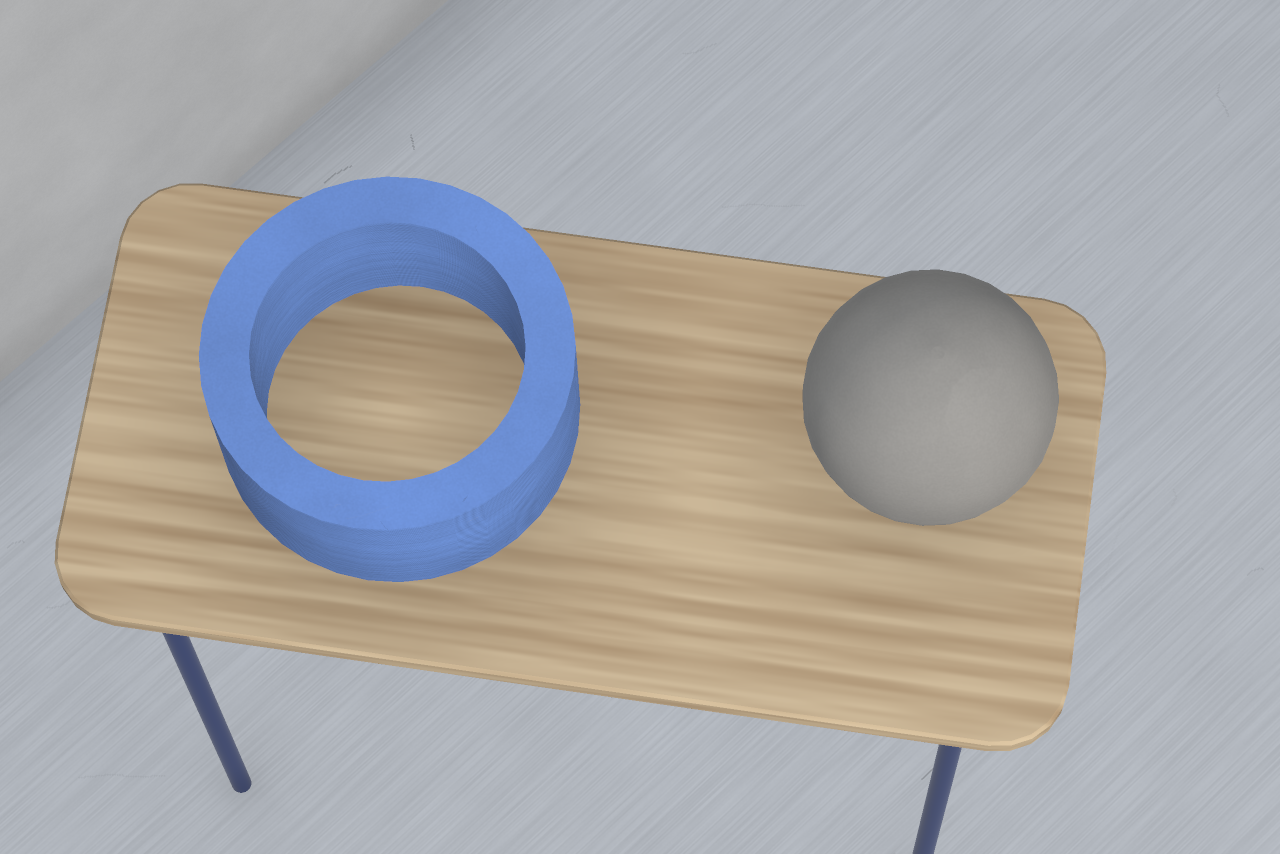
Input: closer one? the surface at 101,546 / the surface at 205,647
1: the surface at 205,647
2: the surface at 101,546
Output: 2
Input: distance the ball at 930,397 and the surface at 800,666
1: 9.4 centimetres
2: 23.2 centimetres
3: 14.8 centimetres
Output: 1
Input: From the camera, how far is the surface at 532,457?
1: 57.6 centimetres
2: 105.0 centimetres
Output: 2
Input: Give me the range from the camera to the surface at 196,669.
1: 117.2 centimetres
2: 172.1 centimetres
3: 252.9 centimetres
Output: 1
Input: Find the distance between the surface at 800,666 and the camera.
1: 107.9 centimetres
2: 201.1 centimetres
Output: 1
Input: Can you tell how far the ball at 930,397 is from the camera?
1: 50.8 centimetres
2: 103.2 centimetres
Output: 2
